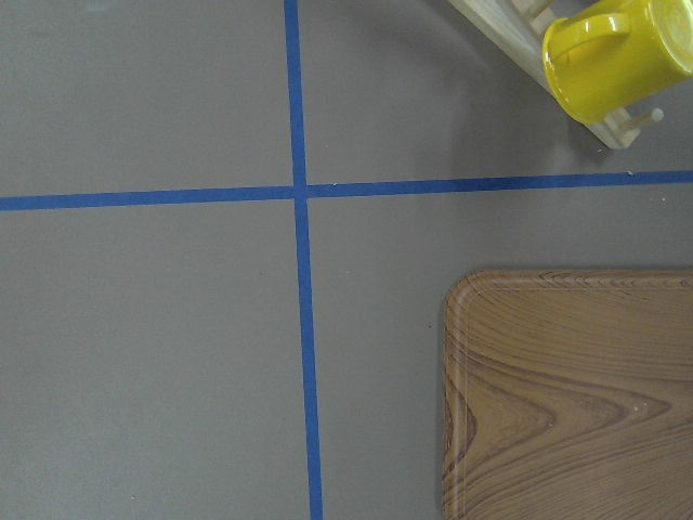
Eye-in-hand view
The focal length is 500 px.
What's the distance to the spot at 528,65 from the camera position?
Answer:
Around 37.7 cm
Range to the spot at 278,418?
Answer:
Around 39.4 cm
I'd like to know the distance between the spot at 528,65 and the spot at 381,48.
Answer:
Around 11.1 cm
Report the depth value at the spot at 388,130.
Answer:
Around 38.7 cm
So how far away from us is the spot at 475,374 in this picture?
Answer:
Around 38.7 cm
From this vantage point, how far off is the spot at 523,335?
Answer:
Around 38.8 cm
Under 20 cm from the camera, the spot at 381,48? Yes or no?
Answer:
No
